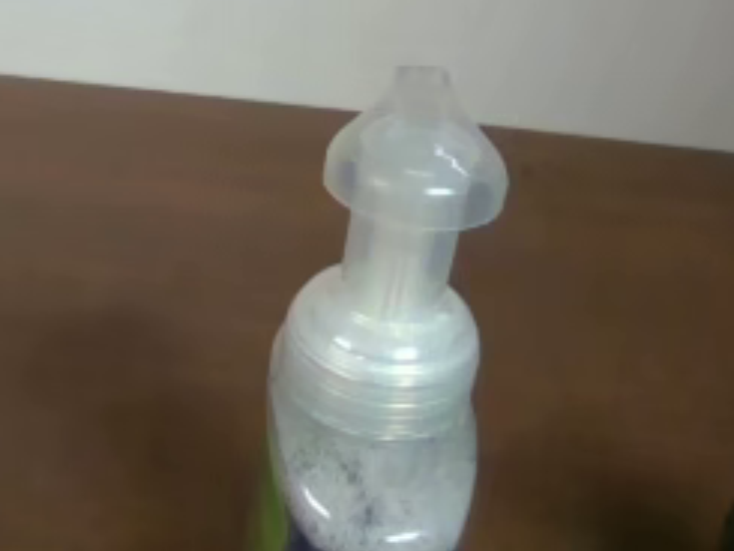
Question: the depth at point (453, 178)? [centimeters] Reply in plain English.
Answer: 19.8 cm or so.

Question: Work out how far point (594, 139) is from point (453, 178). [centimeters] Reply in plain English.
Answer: Straight line: 46.3 cm.

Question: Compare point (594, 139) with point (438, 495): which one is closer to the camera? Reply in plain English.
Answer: Point (438, 495) is closer.

